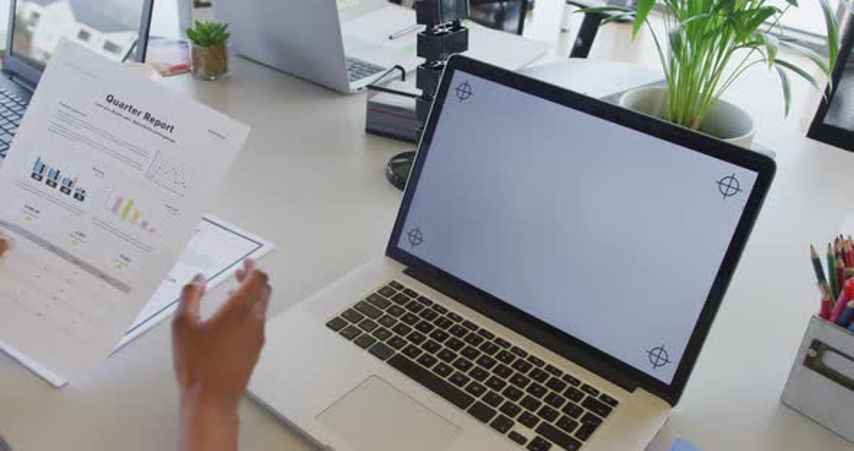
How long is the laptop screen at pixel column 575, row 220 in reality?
About 30.3 cm.
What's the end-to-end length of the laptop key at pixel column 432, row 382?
Around 8.5 cm, longest side.
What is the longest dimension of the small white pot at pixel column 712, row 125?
About 16.4 cm, I think.
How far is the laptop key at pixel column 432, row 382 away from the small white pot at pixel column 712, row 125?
~52.1 cm
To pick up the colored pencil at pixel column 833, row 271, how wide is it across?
I'd put it at 0.7 cm.
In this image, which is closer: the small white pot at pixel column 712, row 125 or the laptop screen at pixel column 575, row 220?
The nearer one is the laptop screen.
